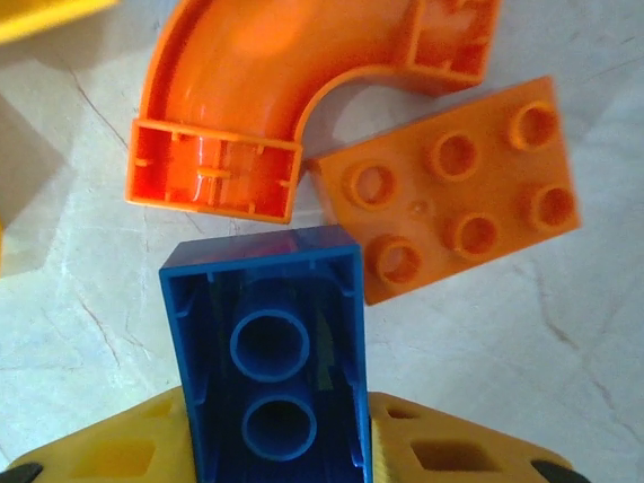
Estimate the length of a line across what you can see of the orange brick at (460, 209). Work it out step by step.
True size ≈ 3.1 cm
Edges: (426, 118), (481, 264)
Size in pixels = √((481 - 426)² + (264 - 118)²) = 156 px
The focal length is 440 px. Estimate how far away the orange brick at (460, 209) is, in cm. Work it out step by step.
Depth = focal length × true size / size in pixels = 440 × 3.1 / 156 = 8.7 cm
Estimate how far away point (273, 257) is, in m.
0.070
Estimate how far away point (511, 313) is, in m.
0.114
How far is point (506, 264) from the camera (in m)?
0.111
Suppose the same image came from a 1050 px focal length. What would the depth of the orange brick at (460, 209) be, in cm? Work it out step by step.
Depth = focal length × true size / size in pixels = 1050 × 3.1 / 156 = 20.9 cm
